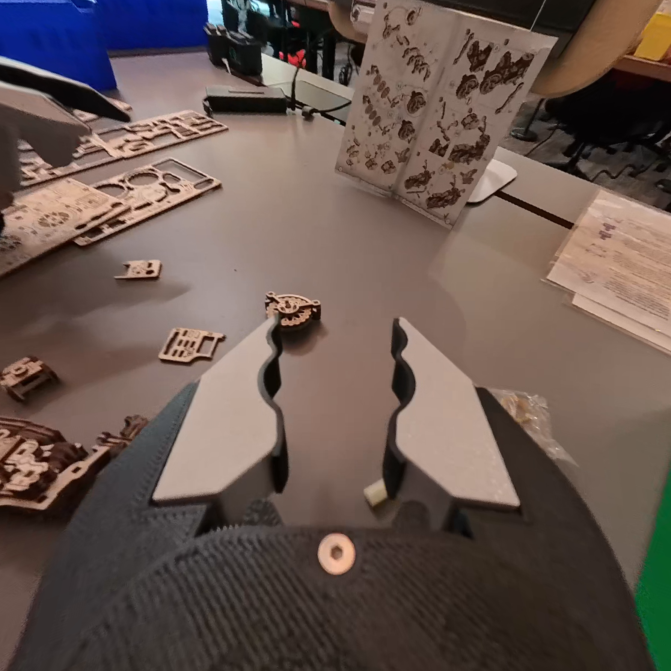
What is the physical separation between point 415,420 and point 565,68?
0.37m

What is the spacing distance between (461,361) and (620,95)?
6.636 feet

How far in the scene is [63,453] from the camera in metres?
0.15

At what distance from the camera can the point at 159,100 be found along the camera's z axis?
52.9cm

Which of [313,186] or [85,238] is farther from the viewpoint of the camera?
[313,186]

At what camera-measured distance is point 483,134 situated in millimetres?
306

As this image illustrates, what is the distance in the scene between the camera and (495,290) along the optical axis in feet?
0.96

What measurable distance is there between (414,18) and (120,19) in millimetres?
726

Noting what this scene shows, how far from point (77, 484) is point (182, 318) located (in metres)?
0.13

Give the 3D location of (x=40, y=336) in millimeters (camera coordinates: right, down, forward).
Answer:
(-208, 2, 217)

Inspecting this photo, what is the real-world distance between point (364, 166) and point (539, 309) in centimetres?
26.1

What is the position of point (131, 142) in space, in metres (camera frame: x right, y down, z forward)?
(-0.266, -0.251, 0.409)

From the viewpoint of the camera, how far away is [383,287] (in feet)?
0.92

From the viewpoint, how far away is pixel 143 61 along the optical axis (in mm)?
666

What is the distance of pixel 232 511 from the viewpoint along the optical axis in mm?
64

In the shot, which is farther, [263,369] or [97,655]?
[263,369]

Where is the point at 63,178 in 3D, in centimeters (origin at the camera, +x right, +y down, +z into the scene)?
(-30.3, -17.4, 34.9)

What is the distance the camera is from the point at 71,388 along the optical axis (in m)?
0.20

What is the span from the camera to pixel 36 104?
17.9 centimetres

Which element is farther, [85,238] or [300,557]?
[85,238]

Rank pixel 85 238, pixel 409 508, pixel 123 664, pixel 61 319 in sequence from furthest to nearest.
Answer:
pixel 85 238
pixel 61 319
pixel 409 508
pixel 123 664

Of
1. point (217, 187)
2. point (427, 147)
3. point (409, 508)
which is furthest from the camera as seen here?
point (217, 187)

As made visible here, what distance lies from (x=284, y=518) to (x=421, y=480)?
12.2cm
